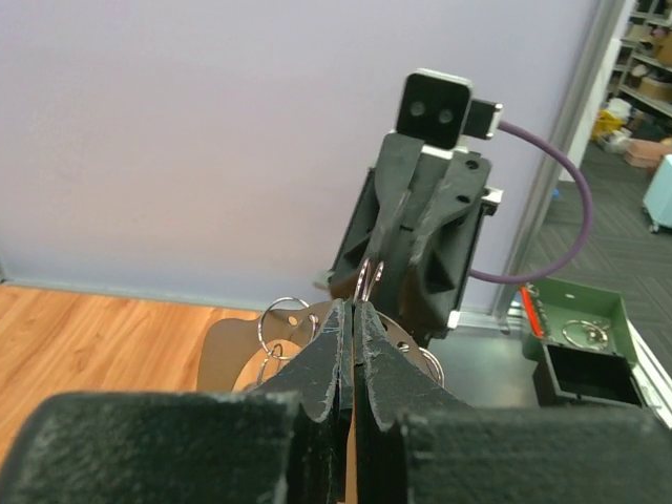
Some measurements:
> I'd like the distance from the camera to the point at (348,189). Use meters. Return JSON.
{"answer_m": 0.798}
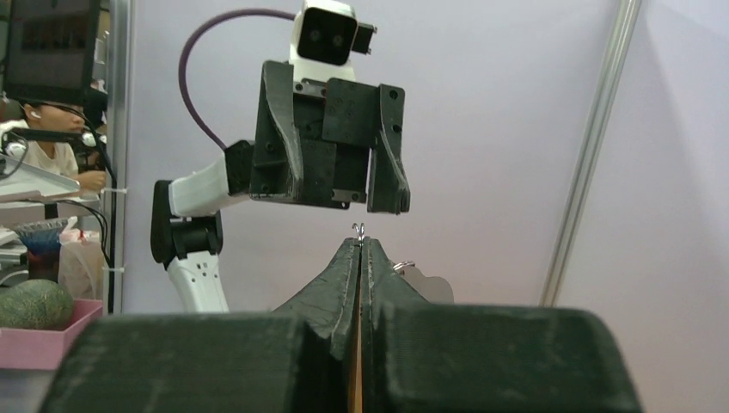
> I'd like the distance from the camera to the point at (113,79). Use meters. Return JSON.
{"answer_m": 0.646}
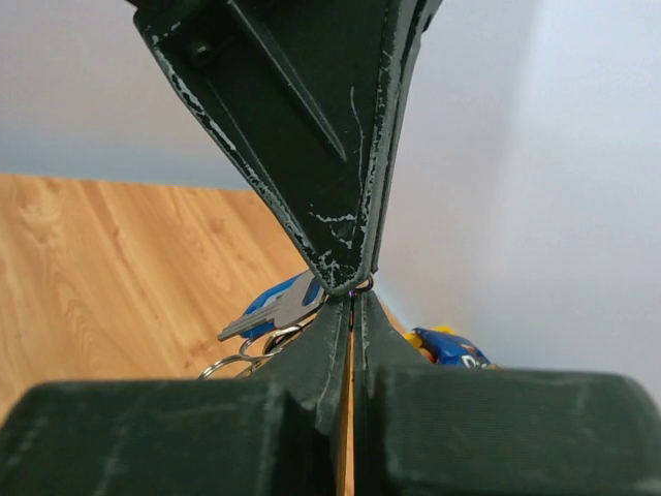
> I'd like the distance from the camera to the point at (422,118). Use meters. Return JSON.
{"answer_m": 0.844}
